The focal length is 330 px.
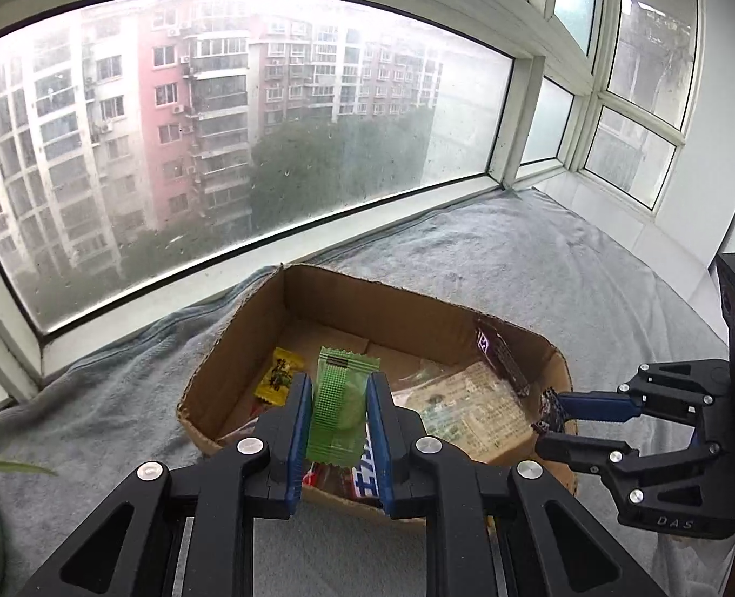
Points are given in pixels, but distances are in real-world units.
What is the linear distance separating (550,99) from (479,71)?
51.0 cm

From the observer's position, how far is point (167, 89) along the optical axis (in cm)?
19.4

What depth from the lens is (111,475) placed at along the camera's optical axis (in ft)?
0.537

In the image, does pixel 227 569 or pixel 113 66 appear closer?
pixel 227 569

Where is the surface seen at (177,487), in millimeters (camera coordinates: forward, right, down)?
(60, -44, 46)

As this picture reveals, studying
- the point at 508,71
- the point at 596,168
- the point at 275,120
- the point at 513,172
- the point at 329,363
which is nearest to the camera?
the point at 329,363

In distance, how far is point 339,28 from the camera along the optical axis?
26.1cm

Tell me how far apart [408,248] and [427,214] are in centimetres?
10.9

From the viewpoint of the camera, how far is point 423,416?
0.208 m

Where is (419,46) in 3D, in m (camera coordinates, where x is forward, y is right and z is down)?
(0.345, 0.076, -0.332)

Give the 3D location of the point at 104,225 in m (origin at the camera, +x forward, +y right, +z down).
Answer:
(0.217, -0.226, -0.064)

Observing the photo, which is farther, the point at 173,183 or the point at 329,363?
the point at 173,183

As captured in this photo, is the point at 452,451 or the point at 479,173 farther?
the point at 479,173

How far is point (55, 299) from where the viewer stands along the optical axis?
206 mm

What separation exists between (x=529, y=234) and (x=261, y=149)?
18.26 inches

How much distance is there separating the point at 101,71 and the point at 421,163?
45.6 cm

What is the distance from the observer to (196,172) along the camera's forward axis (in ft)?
0.858

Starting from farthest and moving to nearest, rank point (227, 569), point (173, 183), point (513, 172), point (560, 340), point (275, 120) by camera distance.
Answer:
point (513, 172), point (560, 340), point (275, 120), point (173, 183), point (227, 569)

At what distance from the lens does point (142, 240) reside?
25.5cm

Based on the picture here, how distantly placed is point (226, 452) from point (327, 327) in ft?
0.759

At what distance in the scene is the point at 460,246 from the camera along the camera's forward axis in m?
0.458

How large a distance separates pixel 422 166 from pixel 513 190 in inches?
12.04

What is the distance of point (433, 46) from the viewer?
14.13 inches
